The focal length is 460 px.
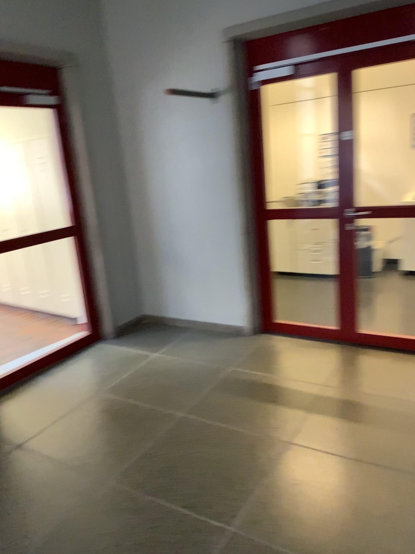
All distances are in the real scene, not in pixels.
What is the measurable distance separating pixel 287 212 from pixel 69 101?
205 cm

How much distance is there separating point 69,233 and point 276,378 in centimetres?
210

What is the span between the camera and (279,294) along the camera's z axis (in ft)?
13.0

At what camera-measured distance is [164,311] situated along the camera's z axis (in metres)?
4.54

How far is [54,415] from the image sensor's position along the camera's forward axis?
118 inches

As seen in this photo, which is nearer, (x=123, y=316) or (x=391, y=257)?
(x=391, y=257)

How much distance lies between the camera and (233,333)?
4.15 meters

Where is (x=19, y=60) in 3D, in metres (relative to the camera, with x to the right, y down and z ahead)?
(-1.40, -1.57, 3.43)

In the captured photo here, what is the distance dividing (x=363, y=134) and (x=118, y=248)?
2.39 meters

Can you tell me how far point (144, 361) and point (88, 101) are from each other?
226 cm

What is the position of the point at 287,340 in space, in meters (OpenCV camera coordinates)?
(0.69, 0.58, 3.89)

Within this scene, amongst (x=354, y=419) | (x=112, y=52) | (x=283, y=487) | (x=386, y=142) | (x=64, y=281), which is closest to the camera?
(x=283, y=487)

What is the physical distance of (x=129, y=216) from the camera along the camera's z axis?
443cm

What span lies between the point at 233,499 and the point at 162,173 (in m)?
2.86

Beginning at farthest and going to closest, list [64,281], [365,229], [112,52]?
1. [64,281]
2. [112,52]
3. [365,229]

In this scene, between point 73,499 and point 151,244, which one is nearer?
point 73,499

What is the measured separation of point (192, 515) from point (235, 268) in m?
2.29

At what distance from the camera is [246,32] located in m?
3.41

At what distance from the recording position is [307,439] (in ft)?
8.29

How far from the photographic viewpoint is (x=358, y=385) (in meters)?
3.03

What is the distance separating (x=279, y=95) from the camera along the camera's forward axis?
351 cm

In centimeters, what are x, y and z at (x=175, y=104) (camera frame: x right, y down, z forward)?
(-27, -142, 392)

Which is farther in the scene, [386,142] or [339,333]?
[339,333]
